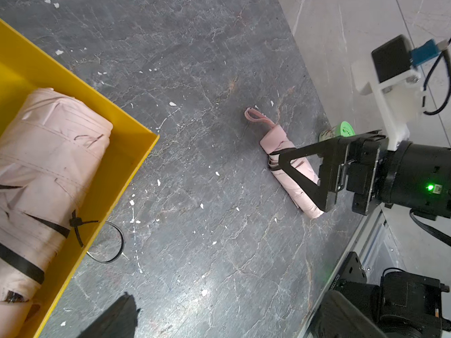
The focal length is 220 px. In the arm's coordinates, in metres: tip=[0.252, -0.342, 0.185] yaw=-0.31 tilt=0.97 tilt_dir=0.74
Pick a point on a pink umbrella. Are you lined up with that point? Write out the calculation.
Pink umbrella: at (274, 142)
Where the gripper would land if lowered vertically: (129, 282)
Offset right in the image ≈ 0.188 m
Offset up in the image ≈ 0.193 m
Image right, in the arm's axes = (cos(yaw), sin(yaw)) = (cos(-0.31), sin(-0.31)) = (0.952, -0.305)
Image up, in the arm's axes = (-sin(yaw), cos(yaw)) = (0.305, 0.952)
Move = offset right × image right + offset up × image up = 0.188 × (0.952, -0.305) + 0.193 × (0.305, 0.952) = (0.238, 0.126) m
Target = tip + move = (0.252, -0.342) + (0.238, 0.126) = (0.490, -0.216) m
Length of the move = √(0.238² + 0.126²) = 0.269 m
Lined up (within 0.02 m)? 0.269 ≥ 0.02, so no
